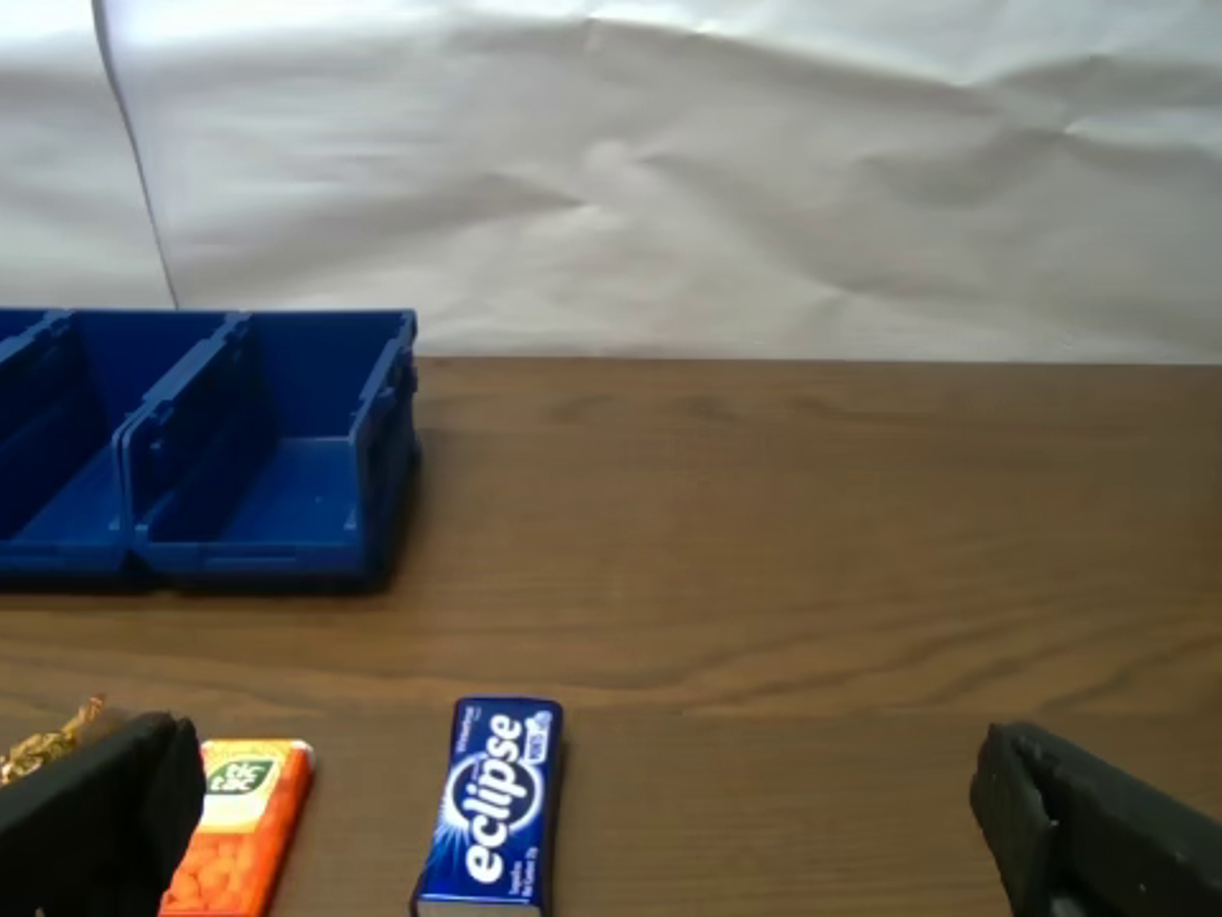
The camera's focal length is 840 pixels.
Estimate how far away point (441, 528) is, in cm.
42.4
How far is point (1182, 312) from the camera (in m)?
0.591
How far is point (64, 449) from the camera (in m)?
0.445
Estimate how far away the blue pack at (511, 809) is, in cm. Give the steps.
True size ≈ 3.4 cm
Edges: (441, 804), (553, 813)
Size in pixels = √((553 − 441)² + (813 − 804)²) = 112 px
Distance from the camera = focal length × true size / size in pixels = 840 × 3.4 / 112 = 25.5 cm
